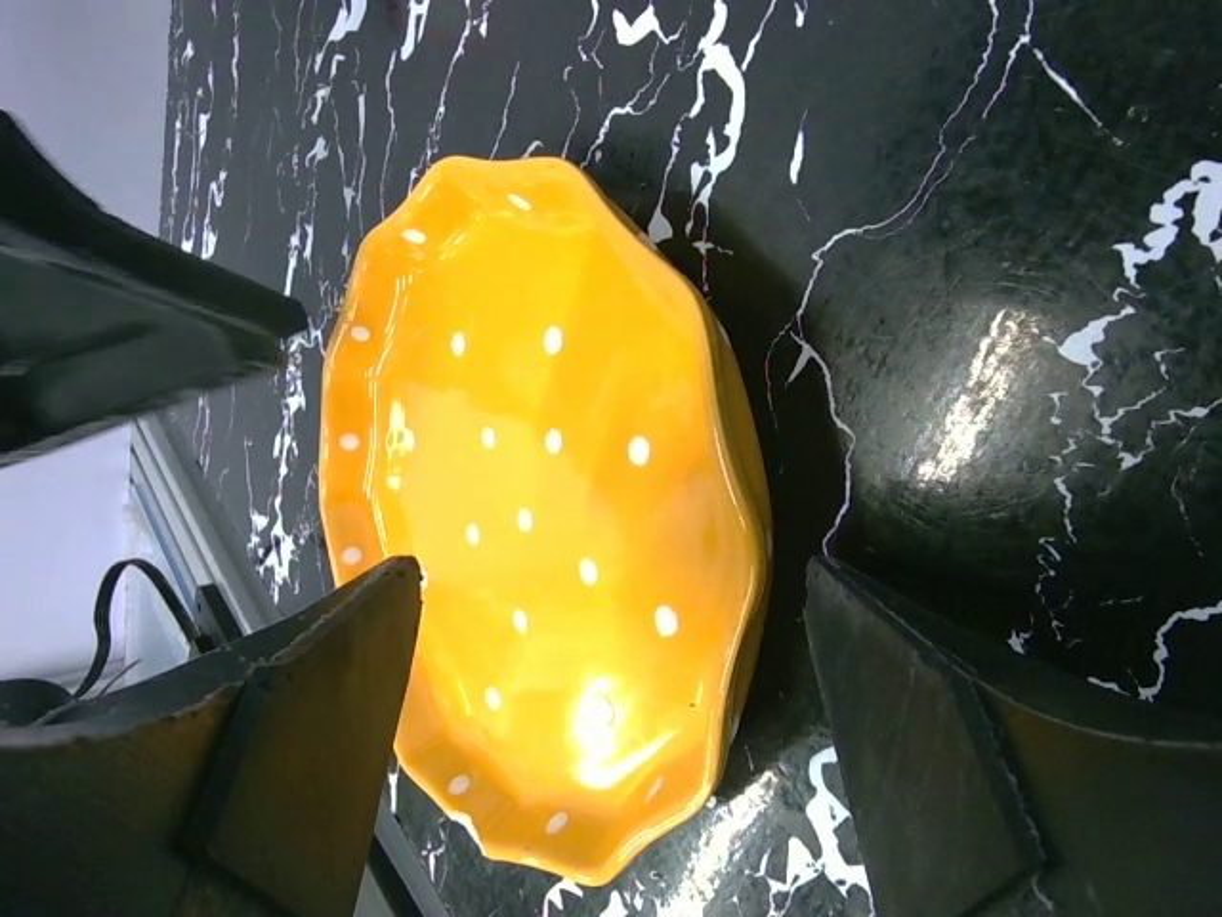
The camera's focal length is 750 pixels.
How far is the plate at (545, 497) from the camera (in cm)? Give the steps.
True span ≈ 17.7 cm
Opposite edges: (546, 157), (546, 870)
Apparent span = 870 − 157 = 713 px
Depth = focal length × true span / apparent span = 750 × 17.7 / 713 = 18.6 cm
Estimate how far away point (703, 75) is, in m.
0.168
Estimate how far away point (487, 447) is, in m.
0.223
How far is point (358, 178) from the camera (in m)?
0.289
